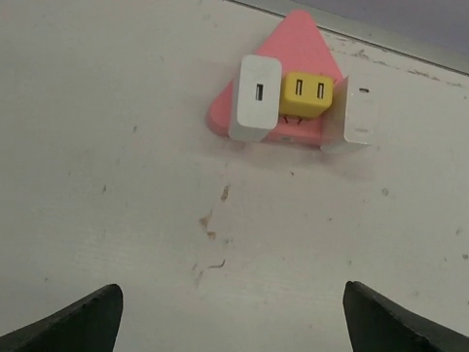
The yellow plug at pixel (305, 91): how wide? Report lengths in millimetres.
41 mm
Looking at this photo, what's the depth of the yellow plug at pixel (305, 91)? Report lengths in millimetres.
297 mm
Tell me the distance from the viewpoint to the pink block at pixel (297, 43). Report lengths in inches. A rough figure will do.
13 in
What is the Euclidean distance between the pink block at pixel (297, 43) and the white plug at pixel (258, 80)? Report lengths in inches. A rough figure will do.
3 in
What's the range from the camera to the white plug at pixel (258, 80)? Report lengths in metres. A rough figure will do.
0.28 m
